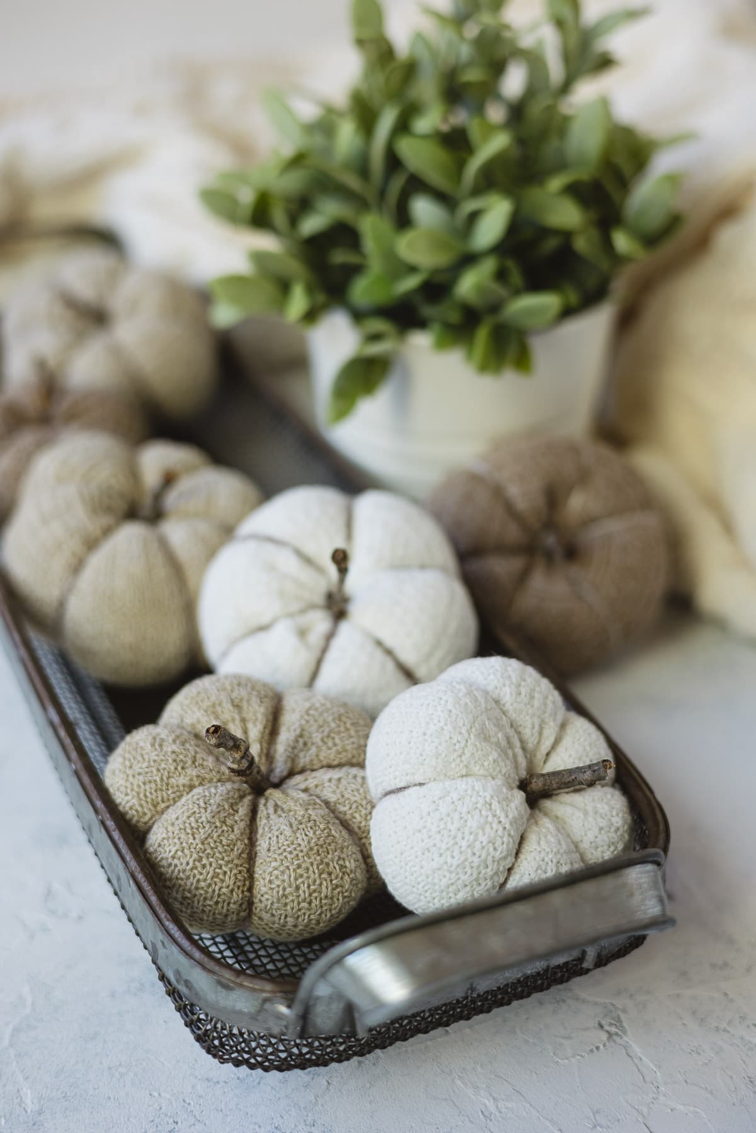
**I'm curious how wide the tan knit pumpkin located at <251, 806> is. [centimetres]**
7.4

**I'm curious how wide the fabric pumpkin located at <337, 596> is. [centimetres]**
8.5

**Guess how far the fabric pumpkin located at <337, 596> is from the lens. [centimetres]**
50.9

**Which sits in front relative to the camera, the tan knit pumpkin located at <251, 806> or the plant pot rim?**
tan knit pumpkin

